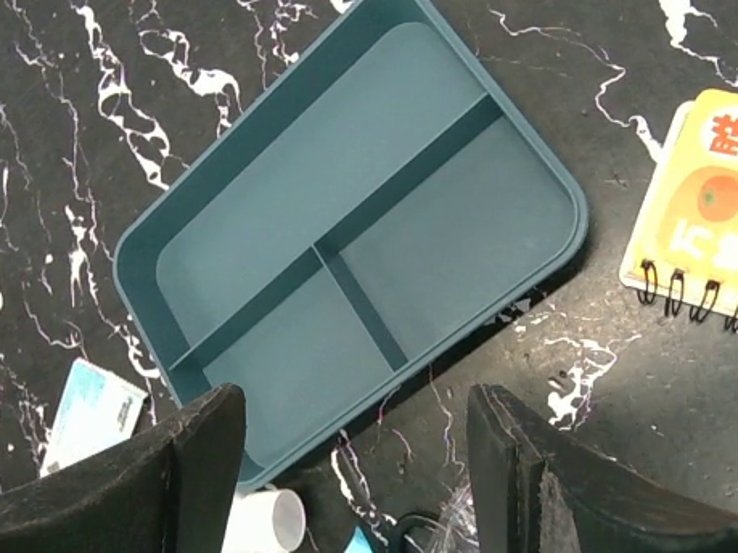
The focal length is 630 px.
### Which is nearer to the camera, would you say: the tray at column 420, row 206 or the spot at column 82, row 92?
The tray at column 420, row 206

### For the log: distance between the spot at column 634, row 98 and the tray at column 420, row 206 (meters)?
0.103 m

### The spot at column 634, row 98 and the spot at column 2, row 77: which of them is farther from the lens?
The spot at column 2, row 77

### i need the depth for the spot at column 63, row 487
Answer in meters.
0.082 m

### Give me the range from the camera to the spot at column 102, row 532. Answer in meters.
0.068 m

